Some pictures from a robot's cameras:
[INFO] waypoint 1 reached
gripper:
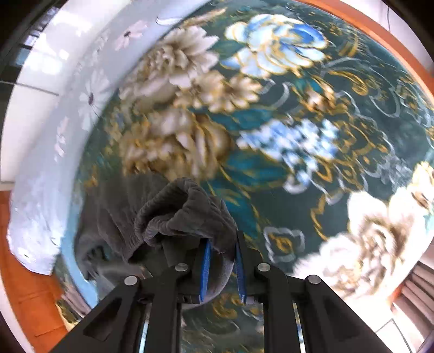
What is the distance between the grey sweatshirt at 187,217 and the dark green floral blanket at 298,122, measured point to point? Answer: ~20.0 centimeters
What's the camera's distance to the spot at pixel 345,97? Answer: ~17.8 centimeters
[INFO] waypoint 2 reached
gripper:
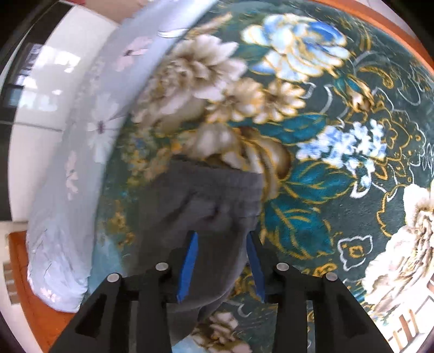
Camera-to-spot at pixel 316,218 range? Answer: ~18.2 centimeters
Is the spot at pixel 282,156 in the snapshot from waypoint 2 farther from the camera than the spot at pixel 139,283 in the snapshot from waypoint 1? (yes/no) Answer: yes
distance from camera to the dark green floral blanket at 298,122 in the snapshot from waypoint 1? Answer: ~20.7 centimeters
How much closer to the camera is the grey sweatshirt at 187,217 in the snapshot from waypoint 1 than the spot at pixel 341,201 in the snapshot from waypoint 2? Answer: 6.0 centimeters
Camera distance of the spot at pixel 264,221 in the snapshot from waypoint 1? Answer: ~22.0 centimeters
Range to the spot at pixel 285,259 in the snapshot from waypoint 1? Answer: ~21.0 centimeters
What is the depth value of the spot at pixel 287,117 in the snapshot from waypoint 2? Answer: ~19.9 centimeters
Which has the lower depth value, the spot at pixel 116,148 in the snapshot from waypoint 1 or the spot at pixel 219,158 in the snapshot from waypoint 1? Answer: the spot at pixel 219,158 in the snapshot from waypoint 1
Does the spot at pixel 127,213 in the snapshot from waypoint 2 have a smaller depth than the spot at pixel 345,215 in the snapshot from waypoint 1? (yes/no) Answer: no
